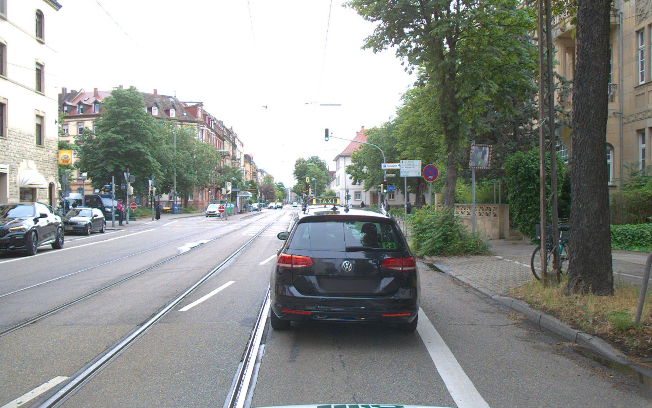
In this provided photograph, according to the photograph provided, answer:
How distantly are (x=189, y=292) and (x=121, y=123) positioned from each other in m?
51.6

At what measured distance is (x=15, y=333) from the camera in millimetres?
6648

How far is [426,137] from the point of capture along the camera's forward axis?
146 feet

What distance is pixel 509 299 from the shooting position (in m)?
9.00

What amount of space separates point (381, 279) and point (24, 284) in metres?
8.35

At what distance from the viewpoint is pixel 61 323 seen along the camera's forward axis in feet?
23.2

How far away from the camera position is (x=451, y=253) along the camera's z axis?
16.8m

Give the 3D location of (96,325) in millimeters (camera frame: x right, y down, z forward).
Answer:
(-2996, 1518, 6983)

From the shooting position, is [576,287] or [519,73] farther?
[519,73]

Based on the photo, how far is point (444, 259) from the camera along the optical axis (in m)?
16.2

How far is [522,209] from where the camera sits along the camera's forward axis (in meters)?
19.6

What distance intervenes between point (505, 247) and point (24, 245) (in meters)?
15.6

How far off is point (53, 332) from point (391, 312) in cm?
411

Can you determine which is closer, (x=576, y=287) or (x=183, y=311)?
(x=183, y=311)

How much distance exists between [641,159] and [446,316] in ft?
64.7

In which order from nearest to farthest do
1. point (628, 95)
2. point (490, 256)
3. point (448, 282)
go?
point (448, 282)
point (490, 256)
point (628, 95)

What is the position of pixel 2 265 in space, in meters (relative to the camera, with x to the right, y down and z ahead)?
(-8.91, 1.66, 14.84)

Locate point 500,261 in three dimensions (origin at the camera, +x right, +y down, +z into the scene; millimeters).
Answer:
(4550, 1561, 14742)

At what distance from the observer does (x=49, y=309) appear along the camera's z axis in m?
8.11

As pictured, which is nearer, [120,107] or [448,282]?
[448,282]

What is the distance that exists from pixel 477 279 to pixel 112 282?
760 centimetres

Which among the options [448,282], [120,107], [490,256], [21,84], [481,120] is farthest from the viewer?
[120,107]

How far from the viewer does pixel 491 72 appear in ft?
51.0
